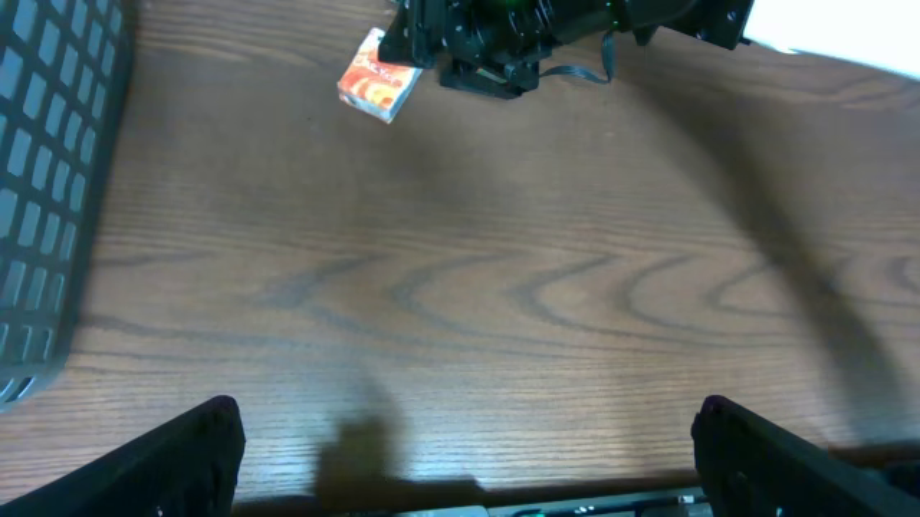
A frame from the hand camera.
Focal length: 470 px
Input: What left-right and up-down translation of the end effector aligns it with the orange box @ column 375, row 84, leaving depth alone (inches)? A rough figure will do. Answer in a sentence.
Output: I'd say 3 inches left and 1 inch up.
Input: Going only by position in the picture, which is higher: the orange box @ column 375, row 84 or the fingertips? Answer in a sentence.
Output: In the picture, the orange box @ column 375, row 84 appears higher than the fingertips.
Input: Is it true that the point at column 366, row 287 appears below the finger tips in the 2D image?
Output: No.
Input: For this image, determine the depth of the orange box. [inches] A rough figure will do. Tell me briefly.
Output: Depth: 16 inches.
